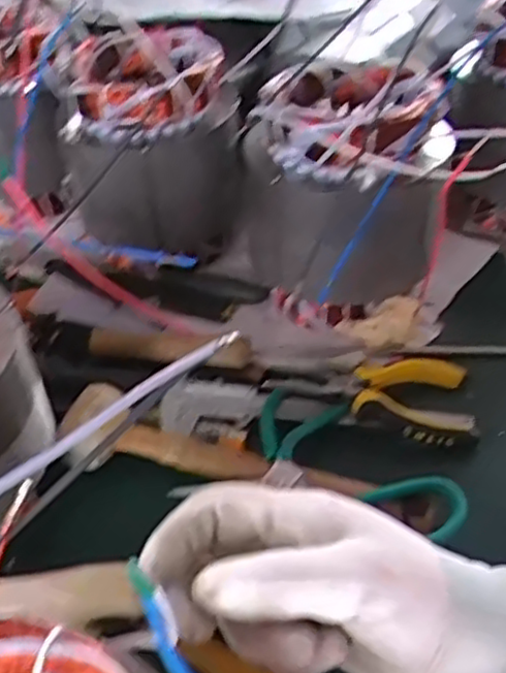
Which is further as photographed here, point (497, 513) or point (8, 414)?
point (497, 513)

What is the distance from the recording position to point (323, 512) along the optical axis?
283 mm

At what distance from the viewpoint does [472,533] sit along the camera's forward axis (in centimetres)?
53.7

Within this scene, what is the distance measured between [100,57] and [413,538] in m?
0.52

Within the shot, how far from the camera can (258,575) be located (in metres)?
0.26

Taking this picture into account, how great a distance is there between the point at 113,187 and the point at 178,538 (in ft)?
1.40

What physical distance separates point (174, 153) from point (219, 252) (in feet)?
0.39

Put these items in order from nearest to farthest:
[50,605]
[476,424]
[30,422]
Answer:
[50,605], [30,422], [476,424]

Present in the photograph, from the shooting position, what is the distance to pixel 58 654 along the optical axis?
9.23 inches

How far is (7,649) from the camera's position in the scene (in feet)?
0.78

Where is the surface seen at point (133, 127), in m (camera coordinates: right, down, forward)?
(-0.097, -0.168, 0.599)

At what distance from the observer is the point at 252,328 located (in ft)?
2.10

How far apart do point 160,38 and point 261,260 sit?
0.23 metres

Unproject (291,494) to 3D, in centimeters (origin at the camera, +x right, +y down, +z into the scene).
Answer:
(1.6, 6.4, 29.3)

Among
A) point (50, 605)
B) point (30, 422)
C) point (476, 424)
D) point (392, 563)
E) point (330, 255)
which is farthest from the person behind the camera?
point (330, 255)

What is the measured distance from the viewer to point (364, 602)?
0.25 m

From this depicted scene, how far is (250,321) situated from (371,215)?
154mm

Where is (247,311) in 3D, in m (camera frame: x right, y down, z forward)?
(-0.005, -0.022, 0.638)

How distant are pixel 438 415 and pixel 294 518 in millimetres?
275

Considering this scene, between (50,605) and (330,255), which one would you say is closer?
(50,605)

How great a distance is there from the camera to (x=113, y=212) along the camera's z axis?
2.161 ft

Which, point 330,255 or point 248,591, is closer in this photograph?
point 248,591

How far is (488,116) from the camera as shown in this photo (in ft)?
2.44
